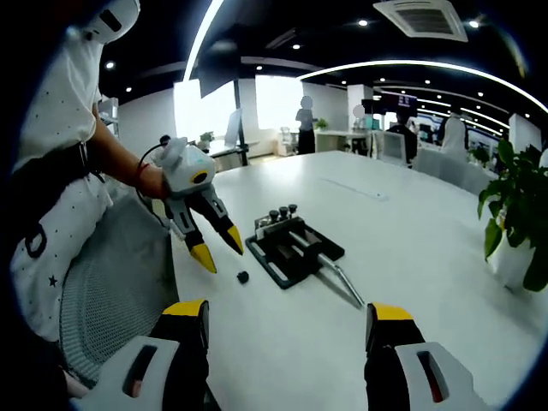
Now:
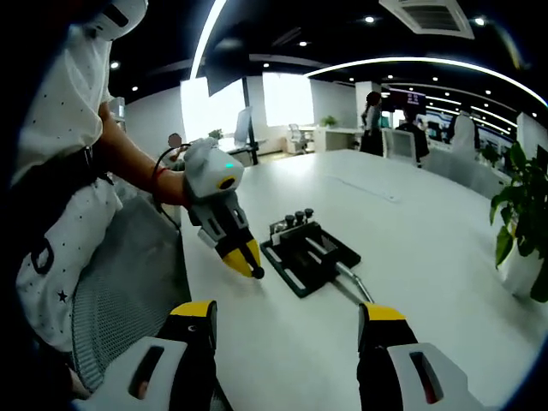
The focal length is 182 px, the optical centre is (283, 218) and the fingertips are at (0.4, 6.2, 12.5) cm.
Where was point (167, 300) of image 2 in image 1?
[156, 295]
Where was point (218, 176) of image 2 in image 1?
[192, 171]
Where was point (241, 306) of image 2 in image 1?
[226, 299]
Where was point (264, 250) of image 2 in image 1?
[249, 245]
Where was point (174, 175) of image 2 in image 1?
[156, 170]
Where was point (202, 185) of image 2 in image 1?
[177, 179]
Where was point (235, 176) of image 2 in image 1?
[208, 171]
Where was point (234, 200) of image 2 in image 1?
[212, 192]
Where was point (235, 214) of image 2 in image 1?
[214, 205]
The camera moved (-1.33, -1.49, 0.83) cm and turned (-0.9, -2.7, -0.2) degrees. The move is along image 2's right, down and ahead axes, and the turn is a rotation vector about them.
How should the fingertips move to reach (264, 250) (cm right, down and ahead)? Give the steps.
Same point in image 1: (249, 245)
Lens distortion: small
Corrected for the turn = (249, 245) rotated by (0.9, 2.7, 0.2) degrees = (258, 242)
Shift in y = 242 − 250 = -8 px, too small to triangulate
Estimated depth ≈ 34.9 cm
Right of the camera ≈ -3.7 cm
Down from the camera ≈ 6.3 cm
From the fingertips = (right, down, depth) − fingertips = (-3.7, 6.3, 34.9) − (0.4, 6.2, 12.5) = (-4.1, 0.1, 22.4) cm
Between the fingers? no
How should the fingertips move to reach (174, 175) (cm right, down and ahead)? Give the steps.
Same point in image 1: (156, 170)
Lens distortion: too large to triangulate
Estimated depth ≈ 24.3 cm
Right of the camera ≈ -17.0 cm
Down from the camera ≈ -6.7 cm
From the fingertips = (right, down, depth) − fingertips = (-17.0, -6.7, 24.3) − (0.4, 6.2, 12.5) = (-17.4, -12.9, 11.8) cm
Between the fingers? no
